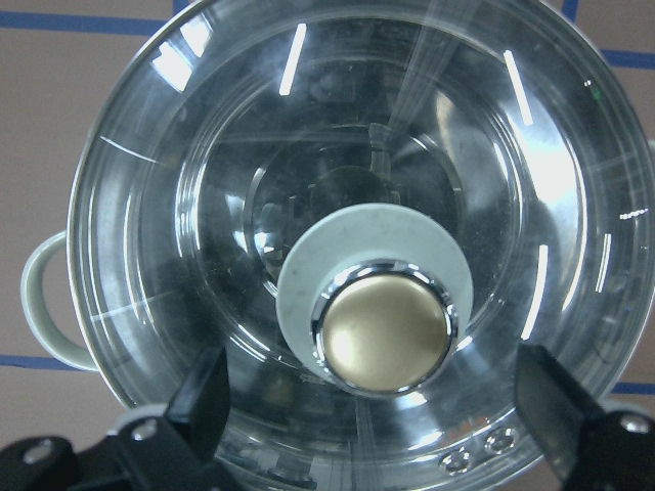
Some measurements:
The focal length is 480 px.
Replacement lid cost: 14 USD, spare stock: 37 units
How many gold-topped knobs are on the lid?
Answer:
There is one gold-topped knob.
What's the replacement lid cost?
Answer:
The replacement lid costs 14 USD.
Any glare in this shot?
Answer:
Yes, several bright reflections on the lid
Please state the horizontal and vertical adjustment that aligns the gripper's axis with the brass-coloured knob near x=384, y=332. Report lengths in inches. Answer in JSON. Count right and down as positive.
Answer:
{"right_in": 0.1, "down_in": -0.6}
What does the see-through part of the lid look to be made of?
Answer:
Clear glass or plastic
